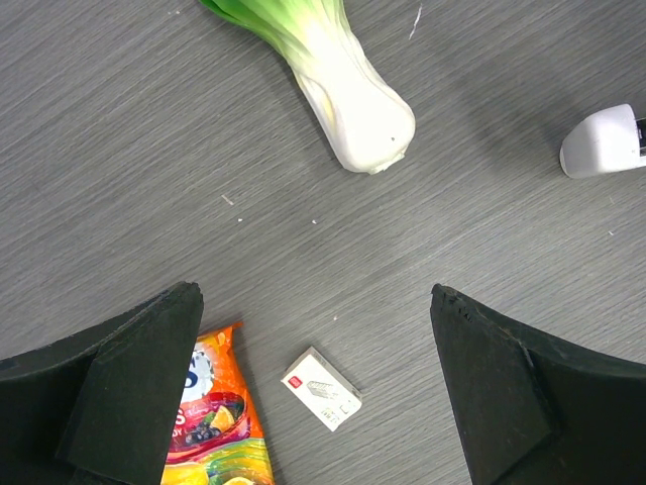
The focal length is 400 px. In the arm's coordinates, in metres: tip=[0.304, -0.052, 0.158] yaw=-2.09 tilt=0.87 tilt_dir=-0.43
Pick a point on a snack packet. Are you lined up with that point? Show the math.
Snack packet: at (218, 449)
Where the gripper would land if lowered vertically: (337, 267)
Offset right in the image ≈ -0.084 m
Offset up in the image ≈ -0.130 m
Image right, in the arm's axes = (cos(yaw), sin(yaw)) = (cos(-2.09), sin(-2.09)) = (-0.496, -0.868)
Image up, in the arm's axes = (-sin(yaw), cos(yaw)) = (0.868, -0.496)
Move = offset right * image right + offset up * image up = -0.084 * (-0.496, -0.868) + (-0.130) * (0.868, -0.496) = (-0.071, 0.137) m
Goal = tip + move = (0.304, -0.052) + (-0.071, 0.137) = (0.233, 0.085) m
Distance to move = sqrt((-0.071)^2 + 0.137^2) = 0.154 m
Lined up (within 0.02 m)? 0.154 >= 0.02, so no
